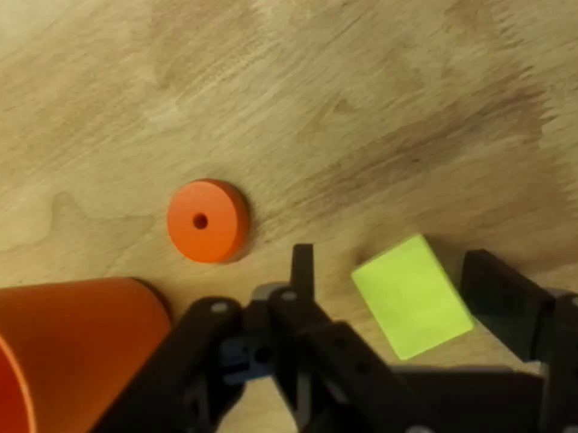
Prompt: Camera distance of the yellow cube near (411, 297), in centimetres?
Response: 15.0 cm, roughly.

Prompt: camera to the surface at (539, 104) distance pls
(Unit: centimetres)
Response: Its depth is about 15.0 cm.

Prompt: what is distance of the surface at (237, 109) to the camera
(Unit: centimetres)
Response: I'd say 19.4 cm.

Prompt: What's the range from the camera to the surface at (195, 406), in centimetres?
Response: Estimated at 9.0 cm.

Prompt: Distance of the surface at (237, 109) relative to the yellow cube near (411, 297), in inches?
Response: It's about 4.2 in.

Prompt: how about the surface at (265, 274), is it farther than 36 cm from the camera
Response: No.

